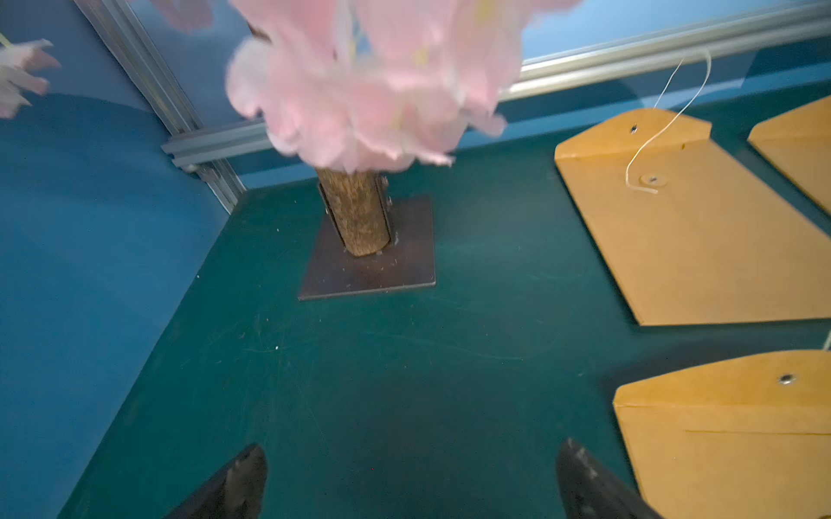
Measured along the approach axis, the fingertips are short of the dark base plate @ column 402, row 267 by 0.211 meters.
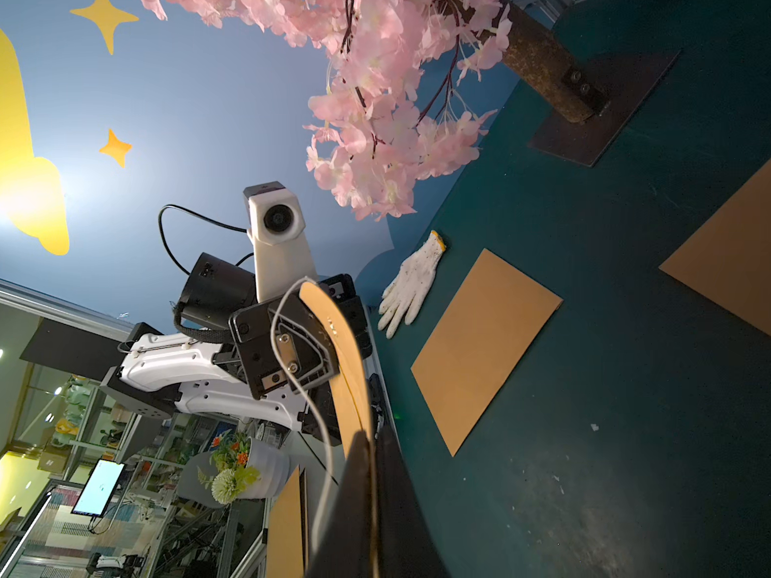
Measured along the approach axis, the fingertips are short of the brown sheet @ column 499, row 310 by 0.330 meters.
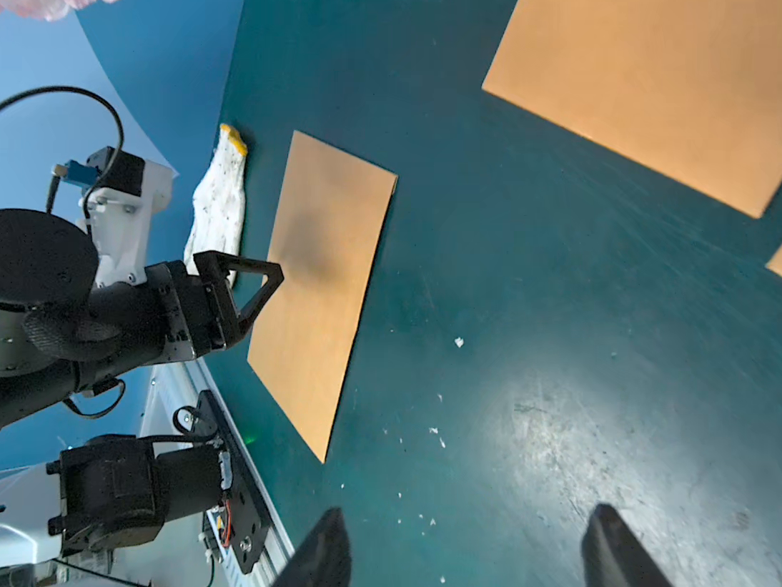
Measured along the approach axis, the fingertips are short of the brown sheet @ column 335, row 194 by 0.340 meters.
